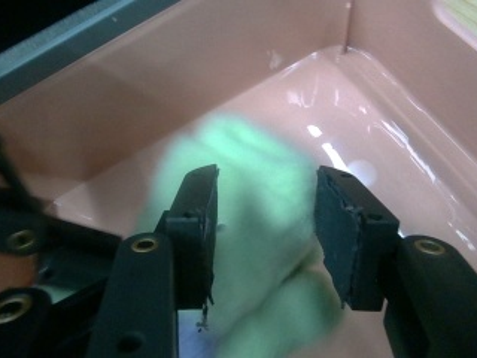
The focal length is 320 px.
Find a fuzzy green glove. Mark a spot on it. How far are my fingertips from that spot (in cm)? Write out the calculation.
Where the fingertips would meet: at (260, 203), depth ≈ 11.2 cm
Fuzzy green glove: at (273, 312), depth ≈ 14.4 cm
Forward = object depth − fingertip depth = 14.4 − 11.2 = 3.2 cm
Right of the fingertips ≈ 0.8 cm
Down from the fingertips ≈ 5.1 cm
Total distance = √(forward² + right² + down²) = √(3.2² + 0.8² + 5.1²) = 6.1 cm
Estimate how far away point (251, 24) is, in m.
0.172
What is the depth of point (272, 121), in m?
0.199
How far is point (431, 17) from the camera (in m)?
0.145
